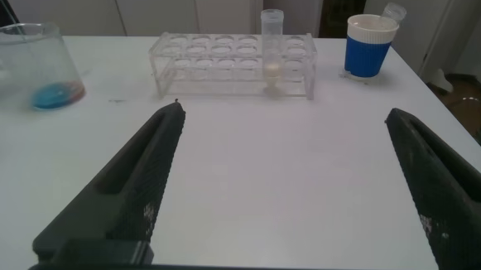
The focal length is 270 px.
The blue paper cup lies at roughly 43.6 cm from the camera.
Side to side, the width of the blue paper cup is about 6.3 cm.
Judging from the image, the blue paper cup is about 10.2 cm long.
